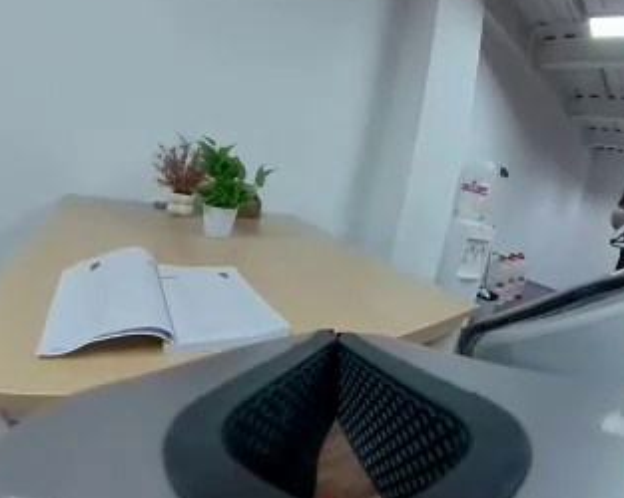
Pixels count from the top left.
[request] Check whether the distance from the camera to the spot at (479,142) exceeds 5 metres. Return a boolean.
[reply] false
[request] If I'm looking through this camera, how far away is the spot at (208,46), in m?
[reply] 1.046 metres
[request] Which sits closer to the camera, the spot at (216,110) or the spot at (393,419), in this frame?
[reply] the spot at (393,419)
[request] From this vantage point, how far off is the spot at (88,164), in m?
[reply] 0.985 metres
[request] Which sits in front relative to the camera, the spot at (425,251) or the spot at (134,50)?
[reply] the spot at (134,50)
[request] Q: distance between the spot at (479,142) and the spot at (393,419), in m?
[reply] 2.916 metres
